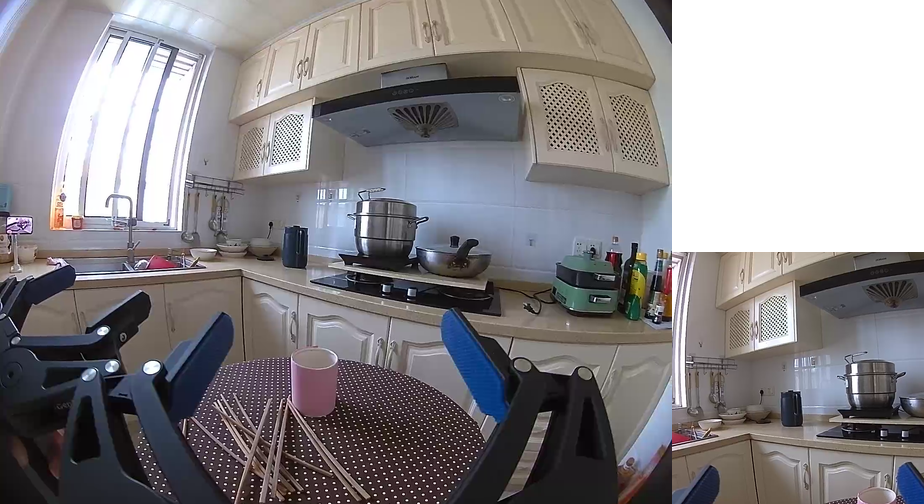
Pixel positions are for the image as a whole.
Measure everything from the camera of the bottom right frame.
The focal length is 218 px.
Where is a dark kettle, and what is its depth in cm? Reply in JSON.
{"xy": [792, 408], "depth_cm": 139.2}
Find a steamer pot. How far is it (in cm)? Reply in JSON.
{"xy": [871, 384], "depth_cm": 104.6}
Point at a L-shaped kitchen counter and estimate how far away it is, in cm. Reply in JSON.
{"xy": [770, 433], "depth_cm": 122.3}
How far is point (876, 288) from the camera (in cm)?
99.4
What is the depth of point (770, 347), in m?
1.464
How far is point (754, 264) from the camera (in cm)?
134.0
